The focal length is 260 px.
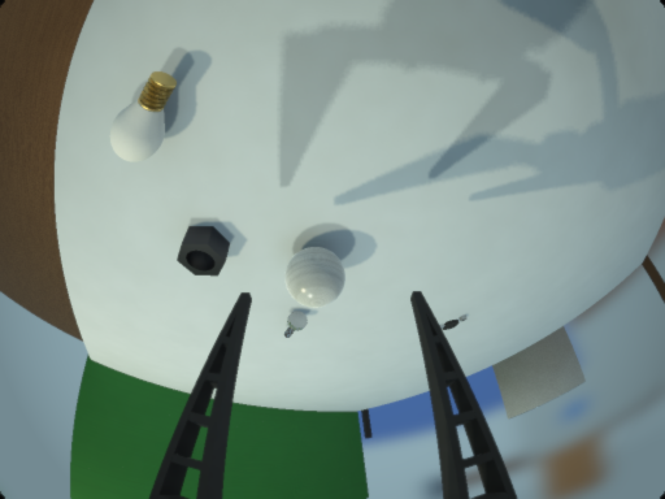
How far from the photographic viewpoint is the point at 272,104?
0.347ft

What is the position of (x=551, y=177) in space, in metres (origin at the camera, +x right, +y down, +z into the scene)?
(0.174, -0.057, 0.145)

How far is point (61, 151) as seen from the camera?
0.296 feet

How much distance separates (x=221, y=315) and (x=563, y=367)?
1.47m

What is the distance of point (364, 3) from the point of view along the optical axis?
2.85 inches

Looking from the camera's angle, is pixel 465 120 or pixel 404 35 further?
pixel 465 120

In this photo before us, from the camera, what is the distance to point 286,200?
149 mm

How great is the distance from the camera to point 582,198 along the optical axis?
0.16m

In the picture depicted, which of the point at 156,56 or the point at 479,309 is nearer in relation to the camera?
the point at 156,56

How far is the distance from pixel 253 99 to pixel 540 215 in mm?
240

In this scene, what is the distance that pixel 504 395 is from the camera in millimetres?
976

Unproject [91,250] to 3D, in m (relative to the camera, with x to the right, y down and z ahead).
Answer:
(-0.214, 0.001, 0.155)

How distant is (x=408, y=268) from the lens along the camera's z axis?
210 mm

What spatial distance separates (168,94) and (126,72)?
1.53 inches

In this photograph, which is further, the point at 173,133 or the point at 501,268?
the point at 501,268

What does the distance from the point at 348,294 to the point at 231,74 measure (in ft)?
0.63

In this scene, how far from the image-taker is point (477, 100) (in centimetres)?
10.7
